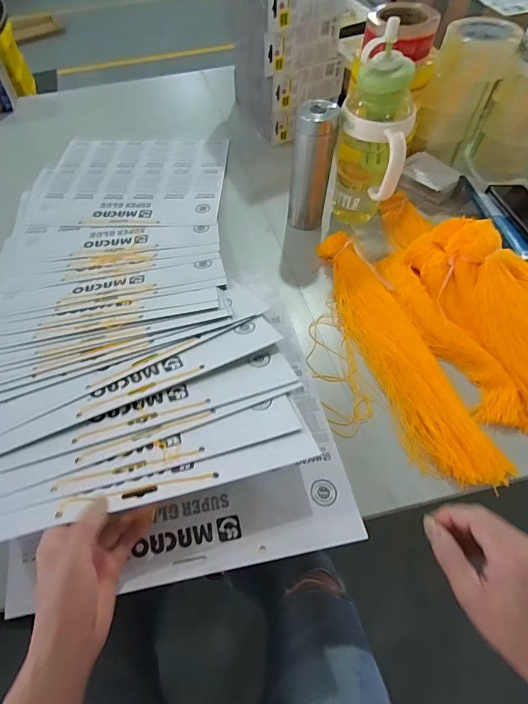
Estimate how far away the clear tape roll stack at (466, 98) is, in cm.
75.0
